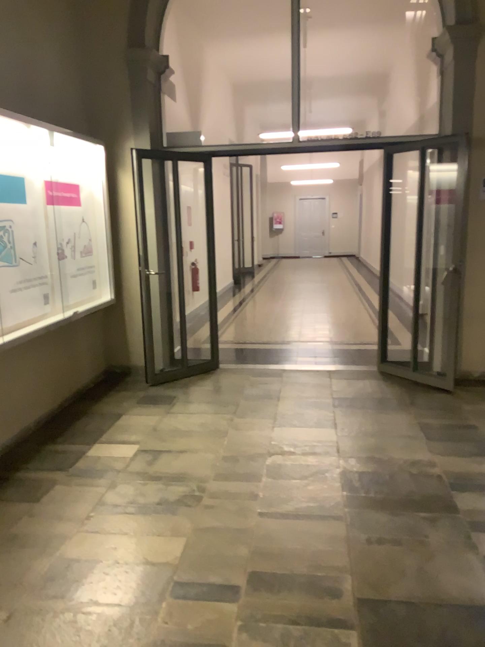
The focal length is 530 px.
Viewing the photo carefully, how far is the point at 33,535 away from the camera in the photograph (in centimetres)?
263

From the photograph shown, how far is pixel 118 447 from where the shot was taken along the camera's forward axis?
3623mm

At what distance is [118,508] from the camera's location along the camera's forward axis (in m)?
2.86

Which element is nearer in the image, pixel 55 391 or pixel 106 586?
pixel 106 586

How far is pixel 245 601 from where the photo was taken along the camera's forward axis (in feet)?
6.98

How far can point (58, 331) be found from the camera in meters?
4.06

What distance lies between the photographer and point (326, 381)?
4898 mm

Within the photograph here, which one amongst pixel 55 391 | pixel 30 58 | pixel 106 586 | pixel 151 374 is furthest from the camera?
pixel 151 374

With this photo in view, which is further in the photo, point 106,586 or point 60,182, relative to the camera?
point 60,182

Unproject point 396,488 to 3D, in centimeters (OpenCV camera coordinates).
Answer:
(87, 96, 297)

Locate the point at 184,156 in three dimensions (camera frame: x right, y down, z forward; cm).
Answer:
(-52, -146, 485)

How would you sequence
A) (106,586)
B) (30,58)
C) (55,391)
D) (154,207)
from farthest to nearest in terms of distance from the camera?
(154,207), (55,391), (30,58), (106,586)

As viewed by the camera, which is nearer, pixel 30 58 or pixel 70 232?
pixel 30 58

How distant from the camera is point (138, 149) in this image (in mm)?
4598

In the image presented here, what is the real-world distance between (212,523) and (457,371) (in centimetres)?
295

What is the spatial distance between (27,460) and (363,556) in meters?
2.27

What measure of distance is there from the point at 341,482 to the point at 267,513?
0.53 metres

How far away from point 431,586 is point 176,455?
1.79 m

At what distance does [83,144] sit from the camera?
426 centimetres

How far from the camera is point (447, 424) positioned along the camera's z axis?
3.83 m

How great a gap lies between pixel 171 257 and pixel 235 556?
3124mm

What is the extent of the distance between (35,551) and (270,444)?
1608mm

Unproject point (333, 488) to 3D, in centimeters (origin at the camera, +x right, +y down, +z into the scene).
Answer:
(52, 97, 300)
